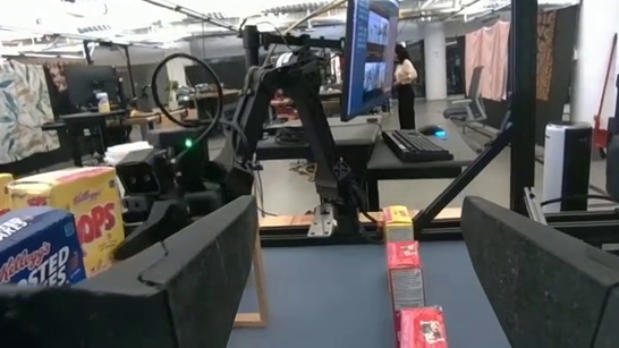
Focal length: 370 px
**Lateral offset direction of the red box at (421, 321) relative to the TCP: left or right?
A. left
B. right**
B. right

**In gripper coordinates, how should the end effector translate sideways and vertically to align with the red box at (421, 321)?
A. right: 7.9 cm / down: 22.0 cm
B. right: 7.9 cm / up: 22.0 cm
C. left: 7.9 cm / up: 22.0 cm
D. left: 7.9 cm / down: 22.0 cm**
A. right: 7.9 cm / down: 22.0 cm

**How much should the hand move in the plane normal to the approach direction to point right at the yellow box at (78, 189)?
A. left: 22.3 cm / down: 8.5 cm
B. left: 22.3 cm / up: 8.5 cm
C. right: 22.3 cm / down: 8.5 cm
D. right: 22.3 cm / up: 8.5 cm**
A. left: 22.3 cm / down: 8.5 cm

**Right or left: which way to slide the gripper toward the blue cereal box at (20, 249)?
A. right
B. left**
B. left

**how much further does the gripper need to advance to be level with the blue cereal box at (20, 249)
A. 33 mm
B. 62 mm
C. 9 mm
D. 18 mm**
B. 62 mm

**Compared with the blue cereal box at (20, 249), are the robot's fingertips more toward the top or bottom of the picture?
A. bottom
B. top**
B. top

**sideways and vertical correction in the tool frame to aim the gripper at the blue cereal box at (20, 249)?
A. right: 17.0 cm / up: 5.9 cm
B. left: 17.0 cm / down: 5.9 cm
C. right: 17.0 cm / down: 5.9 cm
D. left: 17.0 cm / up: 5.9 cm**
B. left: 17.0 cm / down: 5.9 cm

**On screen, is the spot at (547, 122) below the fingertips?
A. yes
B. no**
B. no

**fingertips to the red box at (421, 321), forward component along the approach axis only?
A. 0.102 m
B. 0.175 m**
B. 0.175 m

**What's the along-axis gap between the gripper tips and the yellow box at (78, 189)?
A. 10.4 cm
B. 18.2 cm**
B. 18.2 cm

